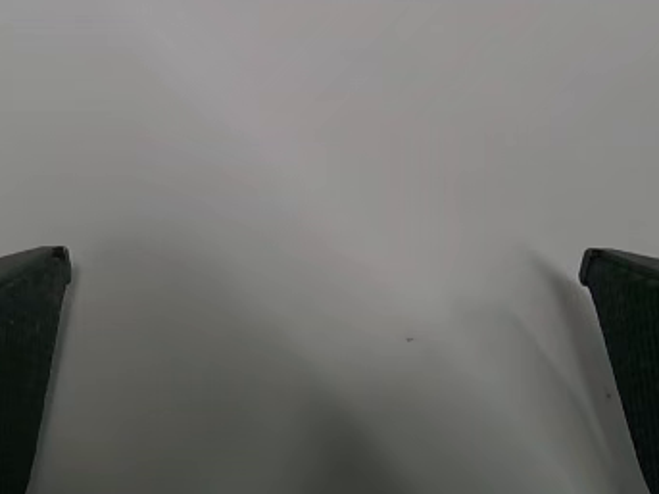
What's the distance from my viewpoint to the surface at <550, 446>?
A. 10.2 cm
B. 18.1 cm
A. 10.2 cm

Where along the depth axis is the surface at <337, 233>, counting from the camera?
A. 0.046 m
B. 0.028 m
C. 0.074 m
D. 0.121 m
D. 0.121 m

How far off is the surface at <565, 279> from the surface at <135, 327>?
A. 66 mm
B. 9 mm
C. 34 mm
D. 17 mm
A. 66 mm

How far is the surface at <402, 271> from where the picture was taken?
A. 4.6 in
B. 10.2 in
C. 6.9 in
A. 4.6 in

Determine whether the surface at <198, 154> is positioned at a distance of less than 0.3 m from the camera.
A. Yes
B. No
A. Yes

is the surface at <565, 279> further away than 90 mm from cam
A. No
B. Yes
B. Yes

